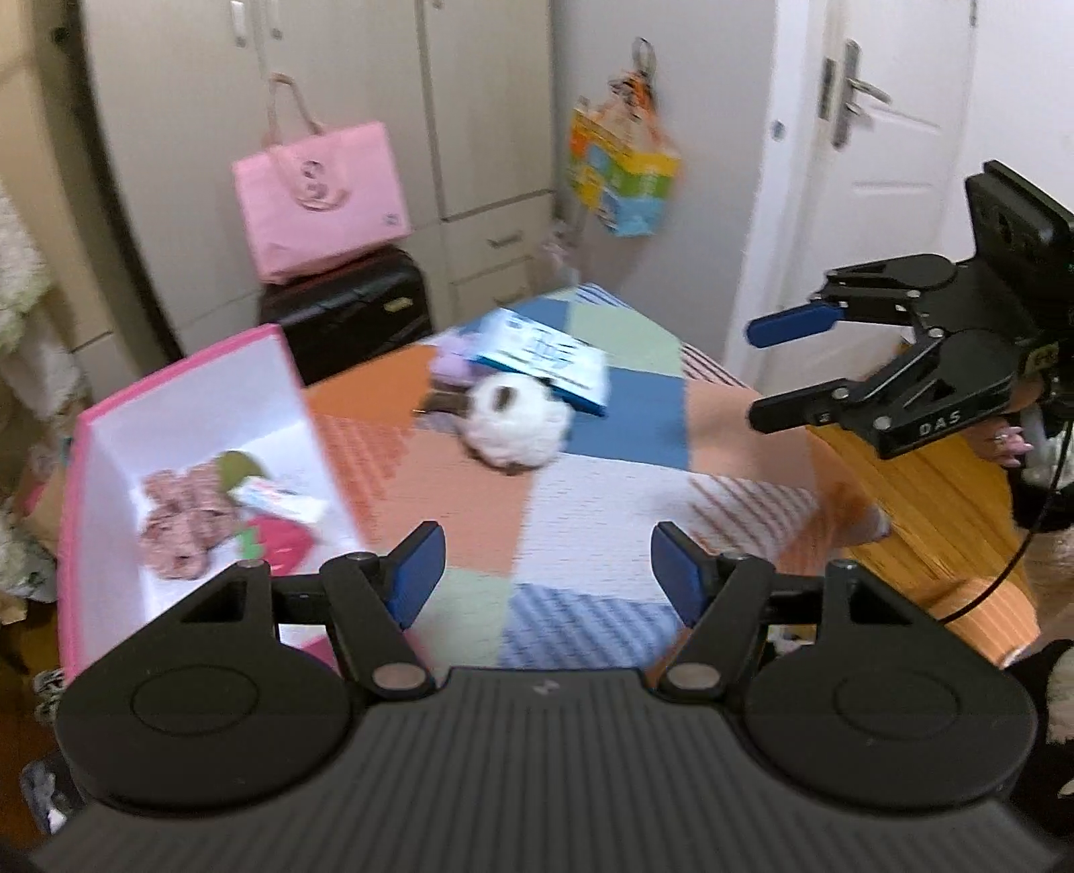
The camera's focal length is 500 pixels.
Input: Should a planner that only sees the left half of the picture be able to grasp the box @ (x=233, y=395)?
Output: yes
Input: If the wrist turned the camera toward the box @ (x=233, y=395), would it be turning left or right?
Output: left
